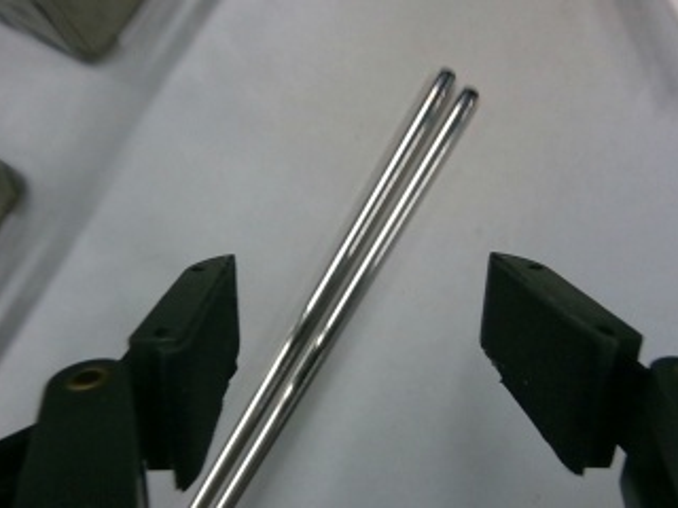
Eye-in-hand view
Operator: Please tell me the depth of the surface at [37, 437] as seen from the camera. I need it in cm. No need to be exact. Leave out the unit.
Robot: 5
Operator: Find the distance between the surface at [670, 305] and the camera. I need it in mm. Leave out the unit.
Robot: 166
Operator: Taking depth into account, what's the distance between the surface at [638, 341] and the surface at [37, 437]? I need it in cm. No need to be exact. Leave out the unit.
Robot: 8
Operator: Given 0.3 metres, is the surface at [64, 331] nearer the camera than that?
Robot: Yes
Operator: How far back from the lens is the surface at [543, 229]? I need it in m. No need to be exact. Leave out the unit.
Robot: 0.17
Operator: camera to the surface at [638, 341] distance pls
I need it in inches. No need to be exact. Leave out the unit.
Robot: 3
